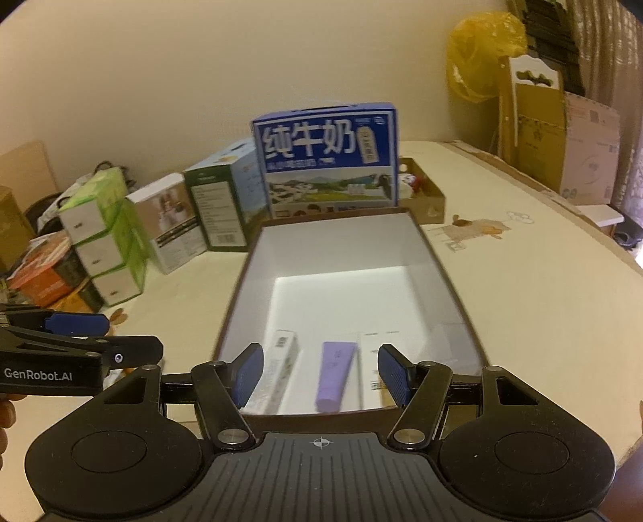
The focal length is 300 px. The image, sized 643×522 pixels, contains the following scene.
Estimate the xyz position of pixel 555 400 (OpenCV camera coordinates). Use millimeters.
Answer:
(302, 157, 275)

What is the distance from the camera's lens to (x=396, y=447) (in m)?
0.056

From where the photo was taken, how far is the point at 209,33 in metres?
0.832

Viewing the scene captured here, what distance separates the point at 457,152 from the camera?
1.079 meters

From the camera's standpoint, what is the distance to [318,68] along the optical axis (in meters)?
1.003

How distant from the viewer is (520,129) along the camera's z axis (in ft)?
2.744

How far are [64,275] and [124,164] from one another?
0.882m

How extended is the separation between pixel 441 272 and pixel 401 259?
19.2cm

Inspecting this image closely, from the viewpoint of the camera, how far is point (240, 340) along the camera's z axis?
0.331m

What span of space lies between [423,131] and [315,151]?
1021 millimetres

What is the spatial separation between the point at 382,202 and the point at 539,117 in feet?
2.662

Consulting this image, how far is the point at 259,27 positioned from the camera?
855 millimetres

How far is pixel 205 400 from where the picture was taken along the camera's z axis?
0.072m

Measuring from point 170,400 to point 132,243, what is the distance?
652mm

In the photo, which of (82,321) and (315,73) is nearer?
(82,321)

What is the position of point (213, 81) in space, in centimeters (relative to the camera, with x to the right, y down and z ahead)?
(-42.8, -79.1, 96.4)

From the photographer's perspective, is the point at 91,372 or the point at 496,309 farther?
the point at 496,309

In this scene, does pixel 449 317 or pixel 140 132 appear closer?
pixel 449 317

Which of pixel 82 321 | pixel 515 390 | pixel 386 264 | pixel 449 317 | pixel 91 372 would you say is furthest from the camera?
pixel 386 264

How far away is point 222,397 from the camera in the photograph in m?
0.074

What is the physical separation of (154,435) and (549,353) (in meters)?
0.469

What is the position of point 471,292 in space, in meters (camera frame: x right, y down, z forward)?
(0.253, 0.023, 0.462)

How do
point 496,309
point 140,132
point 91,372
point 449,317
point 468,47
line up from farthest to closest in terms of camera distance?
point 140,132 → point 468,47 → point 496,309 → point 449,317 → point 91,372
